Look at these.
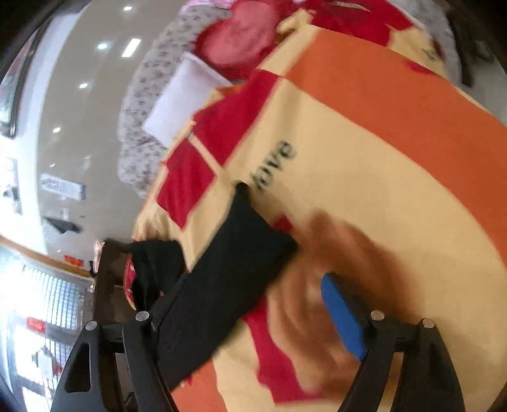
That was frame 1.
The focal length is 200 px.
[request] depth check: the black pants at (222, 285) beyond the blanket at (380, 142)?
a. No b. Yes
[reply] b
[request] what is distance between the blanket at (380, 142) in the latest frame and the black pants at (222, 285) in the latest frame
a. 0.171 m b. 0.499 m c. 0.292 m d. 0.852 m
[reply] a
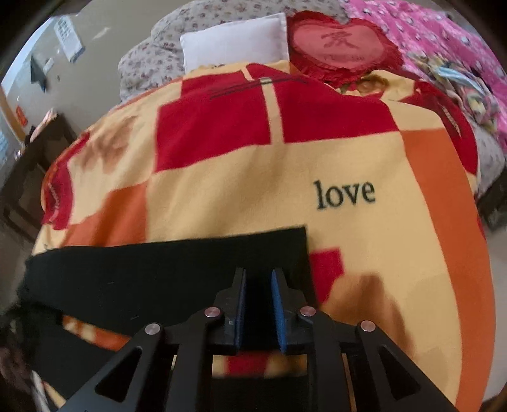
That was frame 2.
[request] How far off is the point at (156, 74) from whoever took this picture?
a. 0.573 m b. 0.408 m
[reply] a
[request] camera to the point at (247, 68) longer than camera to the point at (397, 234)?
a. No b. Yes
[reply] b
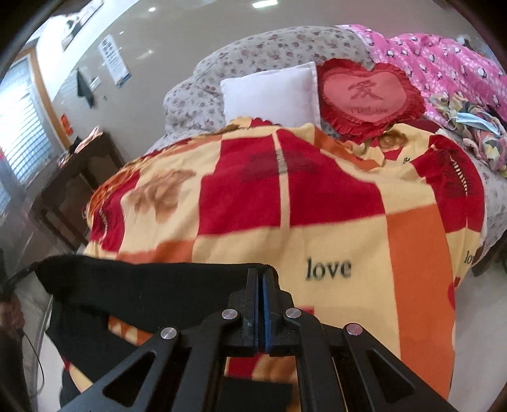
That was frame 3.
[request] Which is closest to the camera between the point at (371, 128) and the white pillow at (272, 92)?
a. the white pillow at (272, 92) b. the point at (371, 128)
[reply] b
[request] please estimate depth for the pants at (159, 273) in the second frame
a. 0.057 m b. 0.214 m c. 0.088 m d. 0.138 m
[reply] d
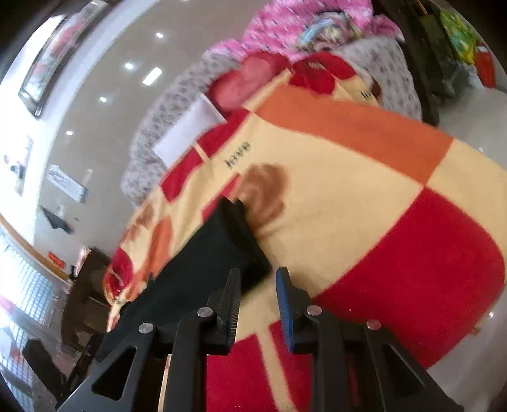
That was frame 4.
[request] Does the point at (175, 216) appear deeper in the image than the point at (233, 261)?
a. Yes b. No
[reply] a
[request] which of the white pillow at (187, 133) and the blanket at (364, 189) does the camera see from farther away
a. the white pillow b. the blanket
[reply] a
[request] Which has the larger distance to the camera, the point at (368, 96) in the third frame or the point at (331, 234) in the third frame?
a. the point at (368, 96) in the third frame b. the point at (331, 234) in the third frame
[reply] a
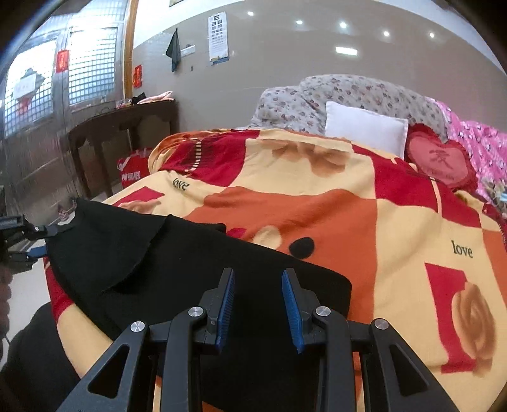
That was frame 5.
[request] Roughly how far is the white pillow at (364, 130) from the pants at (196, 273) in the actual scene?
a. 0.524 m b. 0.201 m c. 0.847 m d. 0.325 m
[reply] c
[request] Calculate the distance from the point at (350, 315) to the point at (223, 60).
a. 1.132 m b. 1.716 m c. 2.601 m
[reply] b
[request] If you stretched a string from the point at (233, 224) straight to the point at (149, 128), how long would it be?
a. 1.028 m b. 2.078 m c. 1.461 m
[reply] b
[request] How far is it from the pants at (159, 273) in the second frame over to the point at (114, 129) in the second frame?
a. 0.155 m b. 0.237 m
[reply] b
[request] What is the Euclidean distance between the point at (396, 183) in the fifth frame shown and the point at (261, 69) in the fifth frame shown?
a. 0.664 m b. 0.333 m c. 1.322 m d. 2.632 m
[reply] c
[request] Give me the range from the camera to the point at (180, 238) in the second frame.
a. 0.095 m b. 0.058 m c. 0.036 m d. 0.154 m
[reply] d
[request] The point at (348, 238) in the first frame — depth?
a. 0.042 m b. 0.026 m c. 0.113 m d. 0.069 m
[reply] c
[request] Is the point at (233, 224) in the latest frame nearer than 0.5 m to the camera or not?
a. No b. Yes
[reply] b
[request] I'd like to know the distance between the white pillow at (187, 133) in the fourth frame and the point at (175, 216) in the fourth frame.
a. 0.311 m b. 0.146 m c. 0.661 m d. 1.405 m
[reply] c
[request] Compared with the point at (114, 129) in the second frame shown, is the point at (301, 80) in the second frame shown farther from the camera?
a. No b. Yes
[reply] a
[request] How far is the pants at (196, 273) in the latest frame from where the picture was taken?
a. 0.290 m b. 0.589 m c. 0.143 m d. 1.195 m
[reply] c
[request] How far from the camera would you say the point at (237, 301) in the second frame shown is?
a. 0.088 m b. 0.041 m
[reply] a
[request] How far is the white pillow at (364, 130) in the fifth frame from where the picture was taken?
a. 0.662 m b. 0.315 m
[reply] a
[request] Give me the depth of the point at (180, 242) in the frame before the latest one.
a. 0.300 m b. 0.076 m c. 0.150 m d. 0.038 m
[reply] a
